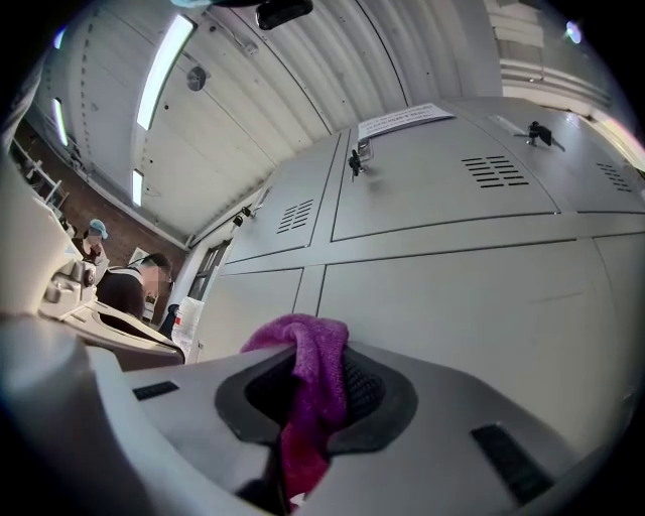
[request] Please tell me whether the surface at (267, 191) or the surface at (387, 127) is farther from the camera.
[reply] the surface at (267, 191)
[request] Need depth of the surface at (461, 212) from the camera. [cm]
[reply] 11.0 centimeters
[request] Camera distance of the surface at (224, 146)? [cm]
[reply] 136.0 centimeters
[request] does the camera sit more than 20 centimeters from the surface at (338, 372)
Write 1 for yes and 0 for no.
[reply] 0
